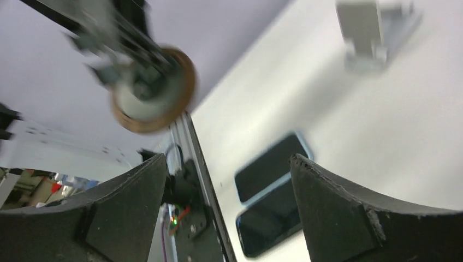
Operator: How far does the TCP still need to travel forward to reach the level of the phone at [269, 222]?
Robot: 3.9 centimeters
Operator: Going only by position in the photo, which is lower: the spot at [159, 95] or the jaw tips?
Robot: the jaw tips
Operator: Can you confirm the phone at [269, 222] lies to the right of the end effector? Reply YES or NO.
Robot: YES
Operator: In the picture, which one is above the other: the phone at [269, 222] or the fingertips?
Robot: the fingertips
